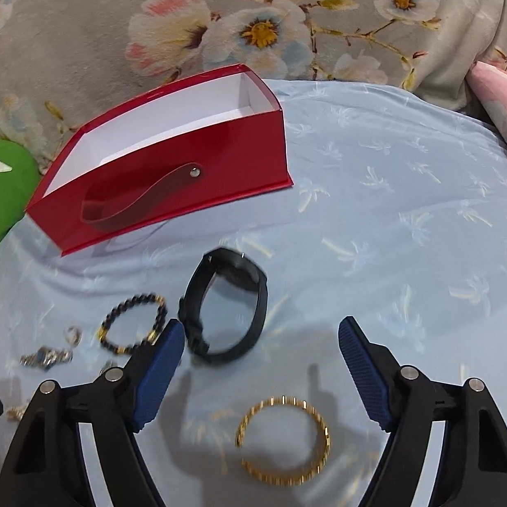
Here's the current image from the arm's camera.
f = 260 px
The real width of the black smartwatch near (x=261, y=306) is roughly 0.062 meters.
